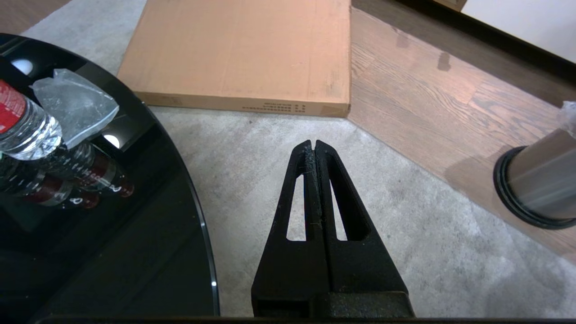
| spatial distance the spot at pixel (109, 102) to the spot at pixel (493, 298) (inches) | 34 |
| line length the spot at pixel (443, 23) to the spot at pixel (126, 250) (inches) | 47 |
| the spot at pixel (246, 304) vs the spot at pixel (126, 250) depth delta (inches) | 14 |
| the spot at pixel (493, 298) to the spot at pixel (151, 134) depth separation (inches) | 12 |
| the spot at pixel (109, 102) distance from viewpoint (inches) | 15 |
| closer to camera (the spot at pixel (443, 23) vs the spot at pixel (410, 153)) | spot at pixel (410, 153) |
